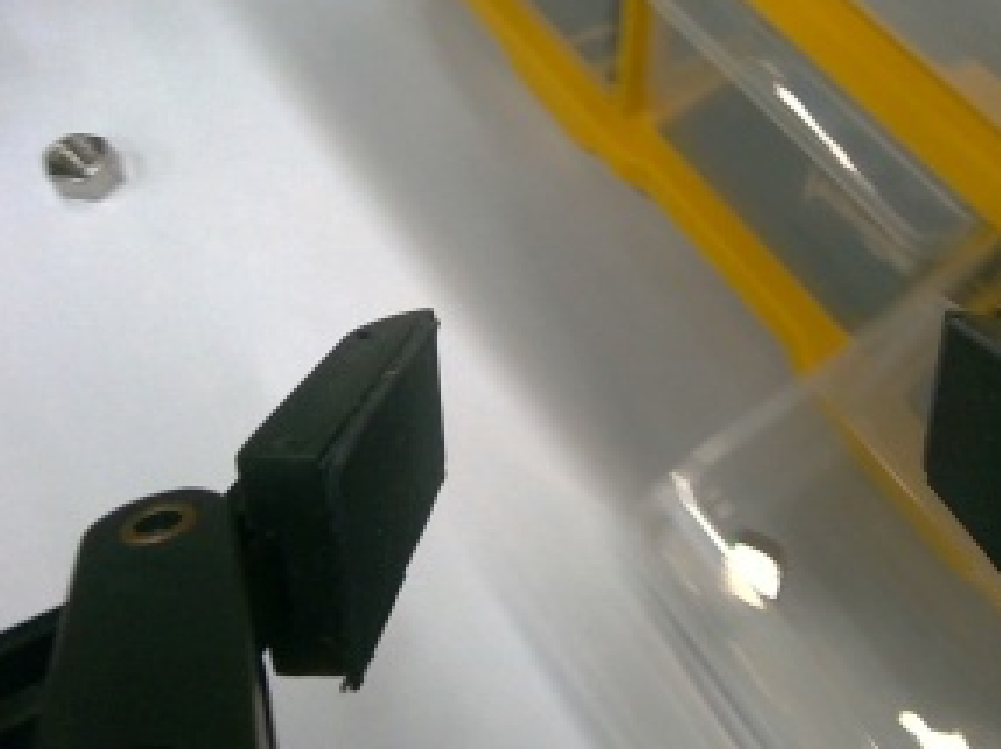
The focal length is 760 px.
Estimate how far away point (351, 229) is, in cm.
27.3
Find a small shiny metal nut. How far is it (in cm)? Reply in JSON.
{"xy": [82, 162], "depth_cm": 27.4}
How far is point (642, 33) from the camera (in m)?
0.231
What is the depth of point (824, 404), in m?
0.235
